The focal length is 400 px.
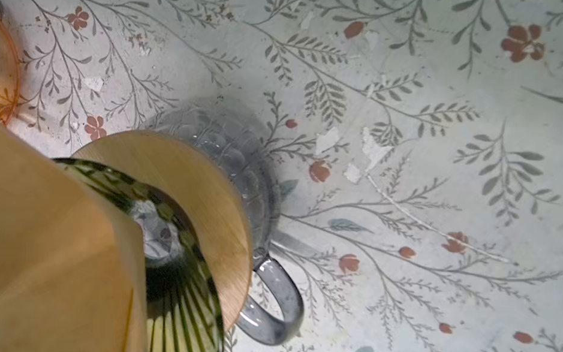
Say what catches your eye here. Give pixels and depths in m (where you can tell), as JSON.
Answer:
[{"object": "table", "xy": [466, 50], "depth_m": 0.256}, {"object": "brown filter", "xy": [30, 299]}, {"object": "green dripper", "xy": [186, 318]}]

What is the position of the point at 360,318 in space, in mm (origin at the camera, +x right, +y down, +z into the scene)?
(44, 83, 288)

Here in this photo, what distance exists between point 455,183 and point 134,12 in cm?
21.6

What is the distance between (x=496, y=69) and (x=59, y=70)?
266 millimetres

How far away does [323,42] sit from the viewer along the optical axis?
0.255 meters

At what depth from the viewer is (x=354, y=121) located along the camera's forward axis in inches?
10.39

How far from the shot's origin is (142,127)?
0.266m

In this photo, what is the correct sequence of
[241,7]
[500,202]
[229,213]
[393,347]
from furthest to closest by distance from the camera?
[393,347] > [500,202] > [241,7] > [229,213]

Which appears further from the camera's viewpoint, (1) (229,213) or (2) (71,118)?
(2) (71,118)

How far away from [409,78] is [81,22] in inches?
8.25

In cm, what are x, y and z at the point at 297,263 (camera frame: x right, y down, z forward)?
(0.6, 5.3, 28.3)

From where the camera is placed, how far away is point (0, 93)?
0.256 meters

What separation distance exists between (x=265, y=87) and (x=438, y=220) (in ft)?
0.401

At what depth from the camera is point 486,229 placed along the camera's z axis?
275 millimetres

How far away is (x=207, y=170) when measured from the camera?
0.534 feet

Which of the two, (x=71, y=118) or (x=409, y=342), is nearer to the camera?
(x=71, y=118)

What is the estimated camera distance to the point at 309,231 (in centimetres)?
27.8

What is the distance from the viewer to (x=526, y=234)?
0.902 ft
